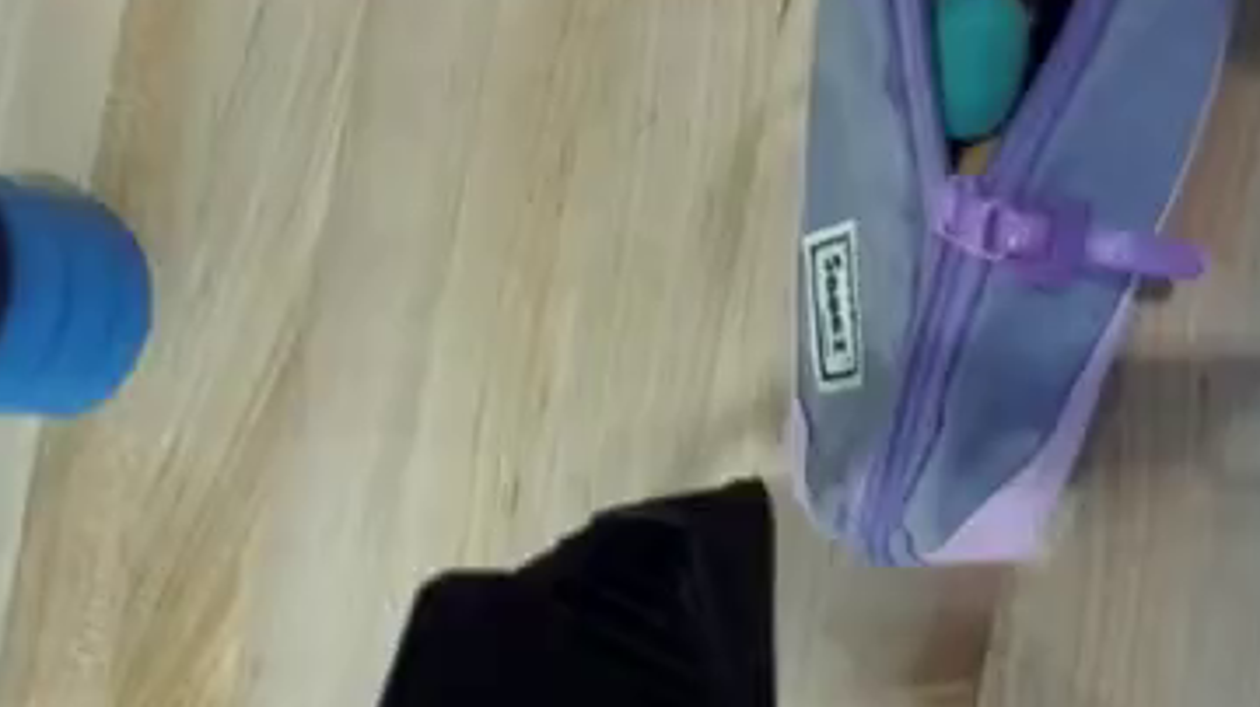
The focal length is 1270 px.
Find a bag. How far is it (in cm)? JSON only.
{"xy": [967, 271], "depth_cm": 25.9}
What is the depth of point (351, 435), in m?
0.400
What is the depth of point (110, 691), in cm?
41.4
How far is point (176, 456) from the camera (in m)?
0.414
